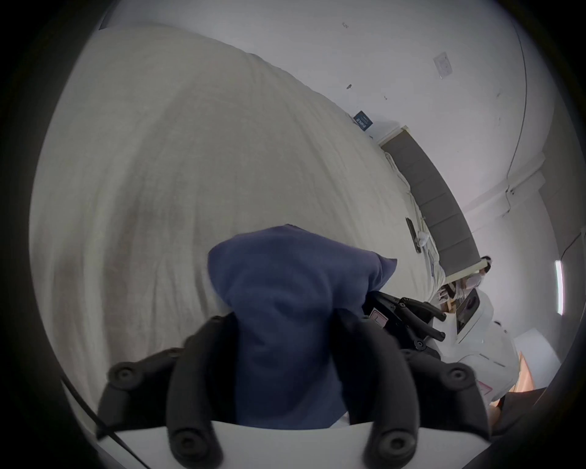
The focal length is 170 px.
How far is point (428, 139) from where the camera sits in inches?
48.74

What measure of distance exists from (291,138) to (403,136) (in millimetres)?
1364

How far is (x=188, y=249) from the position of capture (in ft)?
0.34

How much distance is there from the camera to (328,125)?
0.46 meters

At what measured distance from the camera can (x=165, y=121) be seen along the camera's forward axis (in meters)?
0.12

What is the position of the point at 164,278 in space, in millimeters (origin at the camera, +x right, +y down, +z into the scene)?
(-80, 27, 86)

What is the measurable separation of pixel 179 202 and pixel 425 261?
0.90 meters

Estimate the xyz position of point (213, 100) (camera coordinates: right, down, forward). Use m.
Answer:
(-0.109, -0.185, 0.175)

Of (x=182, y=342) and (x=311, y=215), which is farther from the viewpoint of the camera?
(x=311, y=215)

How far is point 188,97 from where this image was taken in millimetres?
148

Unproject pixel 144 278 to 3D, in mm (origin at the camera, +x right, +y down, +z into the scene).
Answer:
(-90, 27, 78)

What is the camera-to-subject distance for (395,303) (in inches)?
5.85

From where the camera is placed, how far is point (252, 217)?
0.15m

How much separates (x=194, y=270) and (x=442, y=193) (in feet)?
4.22

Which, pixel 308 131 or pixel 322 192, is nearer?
pixel 322 192

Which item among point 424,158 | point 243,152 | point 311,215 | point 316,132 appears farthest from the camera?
point 424,158

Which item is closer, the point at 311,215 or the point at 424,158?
the point at 311,215

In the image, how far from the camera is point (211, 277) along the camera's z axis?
0.350ft

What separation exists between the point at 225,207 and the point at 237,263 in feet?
0.18

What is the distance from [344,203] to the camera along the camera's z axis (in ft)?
0.92

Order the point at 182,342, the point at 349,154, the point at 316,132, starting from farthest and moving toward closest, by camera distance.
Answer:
the point at 349,154, the point at 316,132, the point at 182,342

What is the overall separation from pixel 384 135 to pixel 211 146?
1.60 metres

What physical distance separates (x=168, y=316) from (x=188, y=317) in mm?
13
